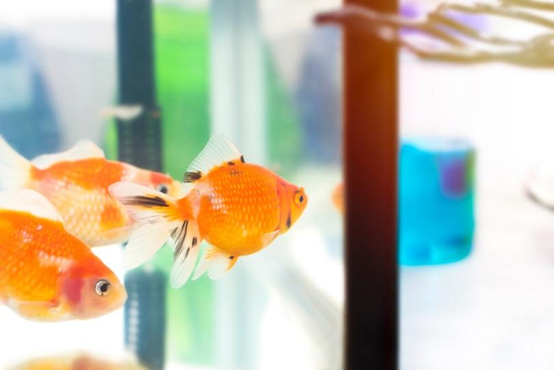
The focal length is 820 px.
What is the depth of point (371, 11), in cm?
52.3
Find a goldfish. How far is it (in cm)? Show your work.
Pixel: (210, 212)
Opposite edges: (131, 234), (302, 188)
Apparent size = √((302 − 131)² + (234 − 188)²) = 177 px
Actual size ≈ 7.1 cm
Depth = focal length × actual size ÷ apparent size = 820 × 7.1 ÷ 177 = 32.9 cm
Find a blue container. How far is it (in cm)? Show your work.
Pixel: (436, 200)
Opposite edges: (433, 263), (438, 138)
Apparent size = √((438 − 433)² + (263 − 138)²) = 125 px
Actual size ≈ 12.4 cm
Depth = focal length × actual size ÷ apparent size = 820 × 12.4 ÷ 125 = 81.3 cm
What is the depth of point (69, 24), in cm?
57.5
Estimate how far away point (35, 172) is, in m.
0.34
